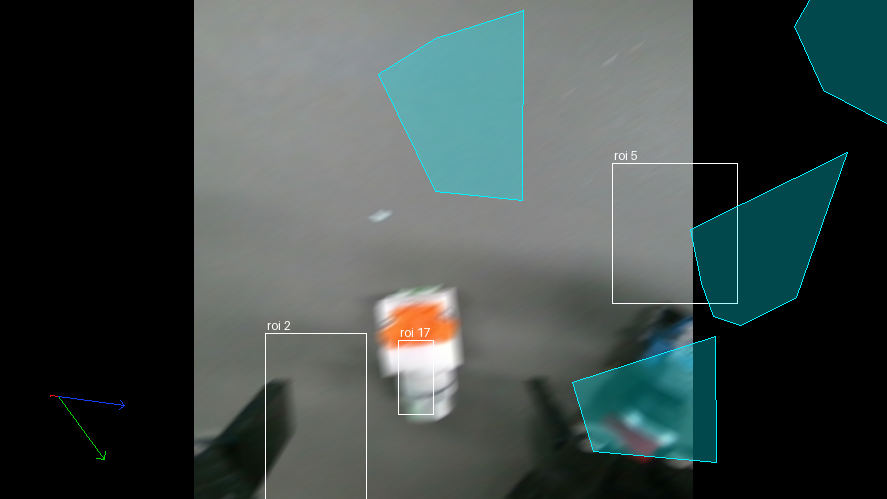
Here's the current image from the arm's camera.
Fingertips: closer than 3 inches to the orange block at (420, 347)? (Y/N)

Y

